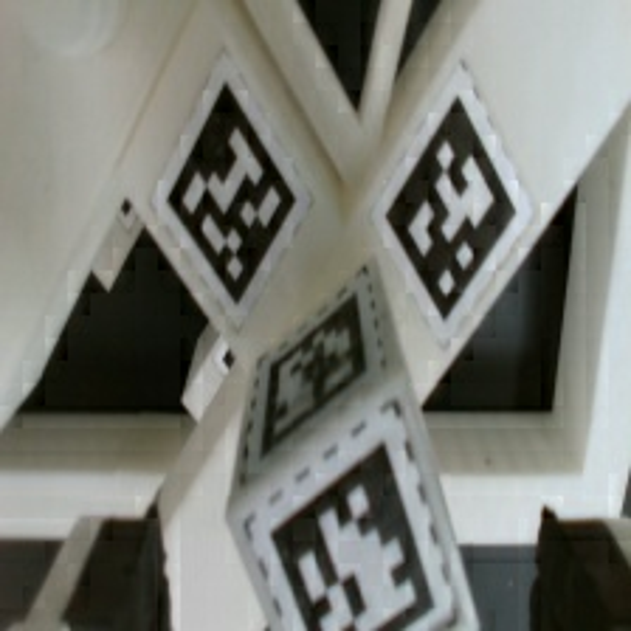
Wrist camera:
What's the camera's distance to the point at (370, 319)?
around 3.1 inches

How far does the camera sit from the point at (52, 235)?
around 3.8 inches

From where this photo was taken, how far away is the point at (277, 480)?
around 2.7 inches

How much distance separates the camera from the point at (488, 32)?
around 3.6 inches

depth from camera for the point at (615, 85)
around 3.7 inches

